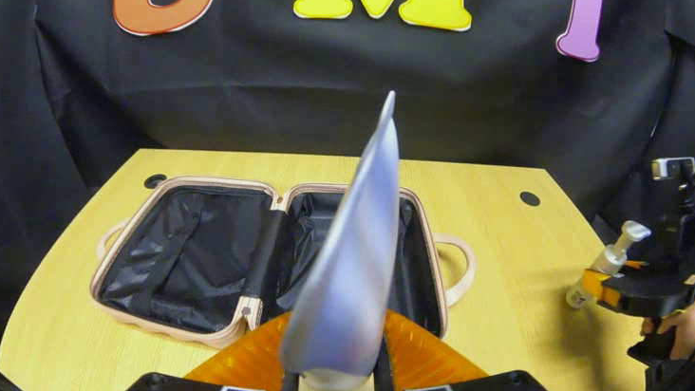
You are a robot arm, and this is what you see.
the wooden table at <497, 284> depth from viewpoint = 16 inches.
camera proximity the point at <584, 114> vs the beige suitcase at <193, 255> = The beige suitcase at <193, 255>.
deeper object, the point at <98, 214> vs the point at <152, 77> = The point at <152, 77>.
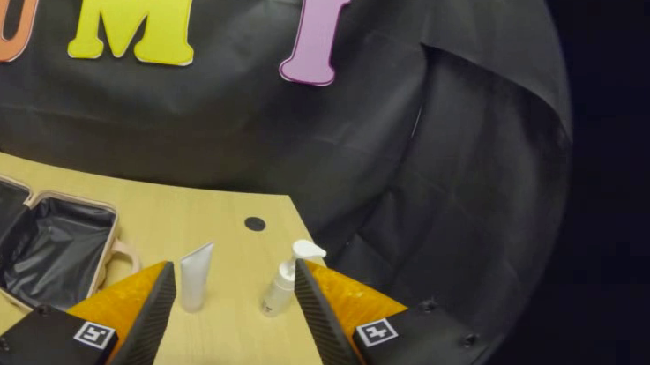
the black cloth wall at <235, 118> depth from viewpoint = 28 inches.
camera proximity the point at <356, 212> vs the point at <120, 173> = The point at <120, 173>.
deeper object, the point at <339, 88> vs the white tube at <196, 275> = The point at <339, 88>.
